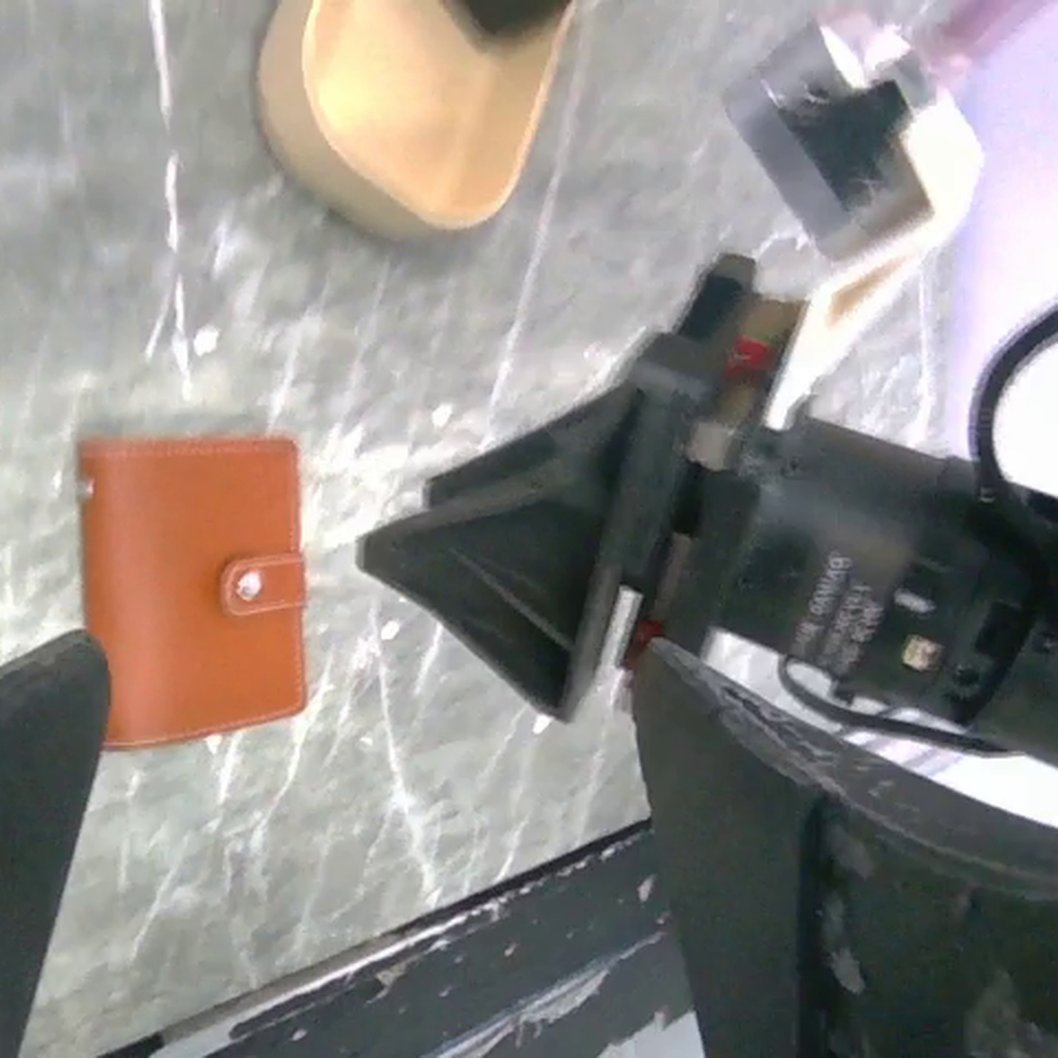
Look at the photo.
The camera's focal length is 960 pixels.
Tell me how wide the card holder at column 190, row 497 is. I need it in centimeters.
7.8 centimeters
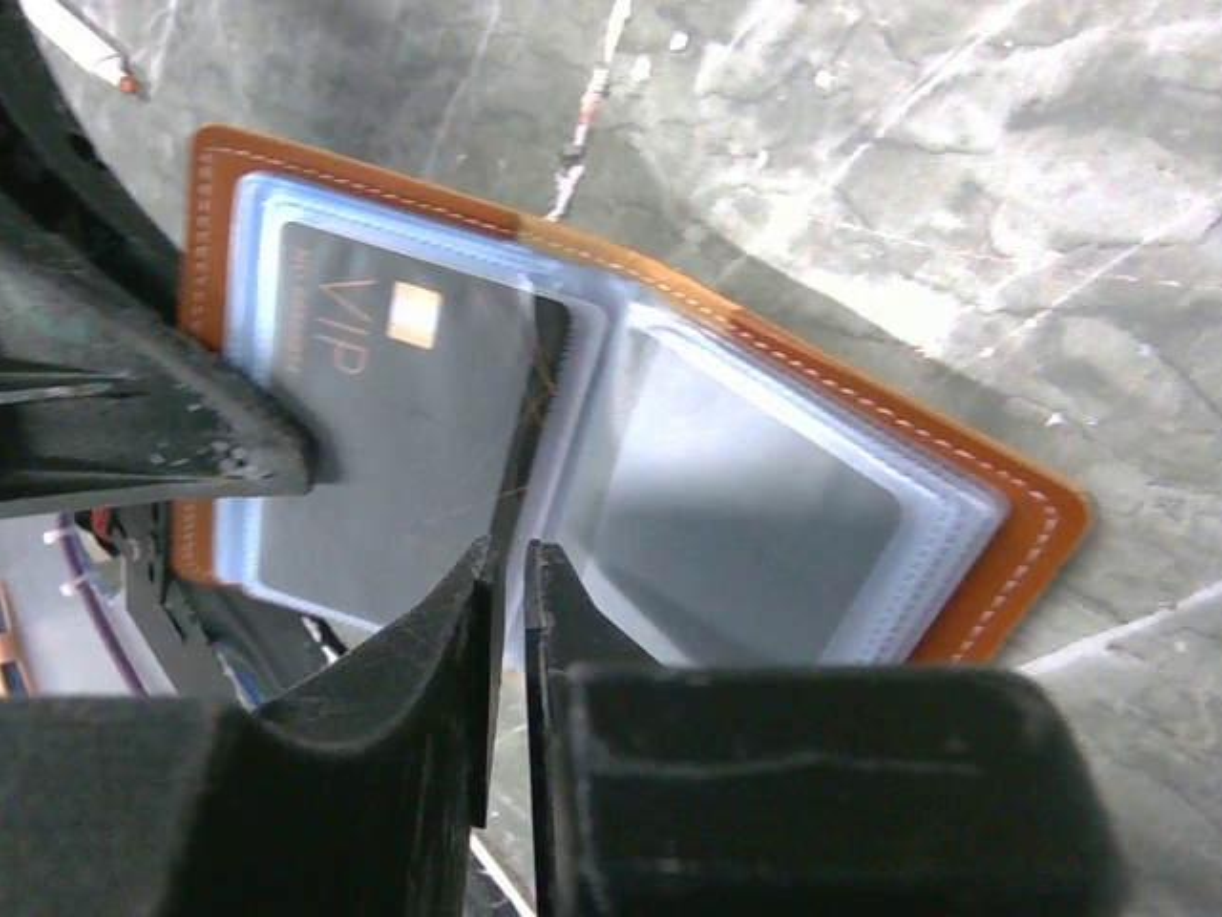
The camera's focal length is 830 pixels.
Tell me how wide the black VIP credit card at column 417, row 348 is. I need it in centimeters.
4.8 centimeters
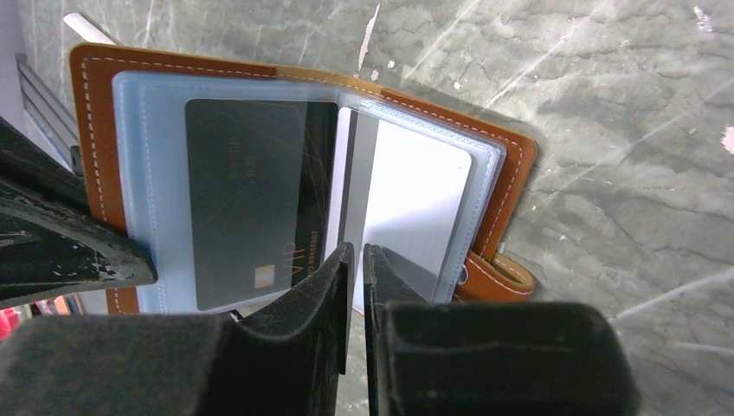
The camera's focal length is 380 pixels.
Tell me how wide the dark grey VIP credit card at column 258, row 142 is. I need it in centimeters.
5.7 centimeters
